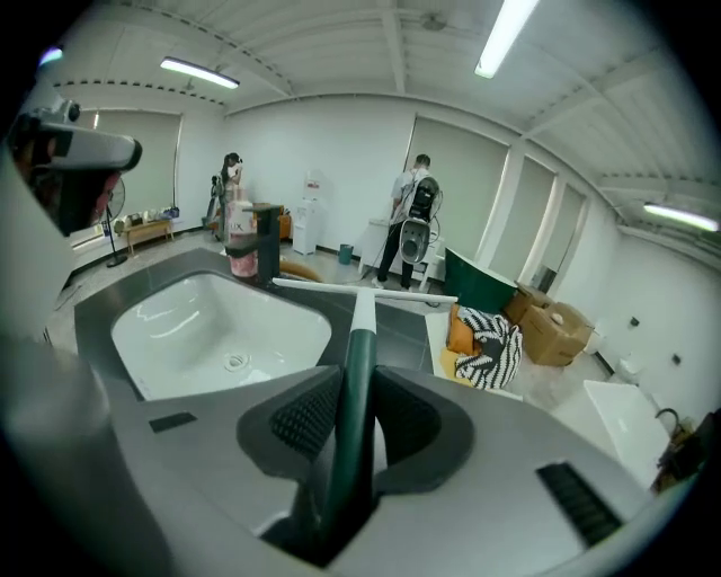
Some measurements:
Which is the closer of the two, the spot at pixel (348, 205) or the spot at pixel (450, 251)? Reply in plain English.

Of the spot at pixel (348, 205) and the spot at pixel (450, 251), the shallower in depth is the spot at pixel (450, 251).

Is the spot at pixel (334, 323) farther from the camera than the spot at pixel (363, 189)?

nope

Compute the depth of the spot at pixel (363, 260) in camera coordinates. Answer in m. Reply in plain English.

The spot at pixel (363, 260) is at a depth of 2.47 meters.

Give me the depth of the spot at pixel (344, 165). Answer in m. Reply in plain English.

The estimated depth of the spot at pixel (344, 165) from the camera is 2.39 meters.

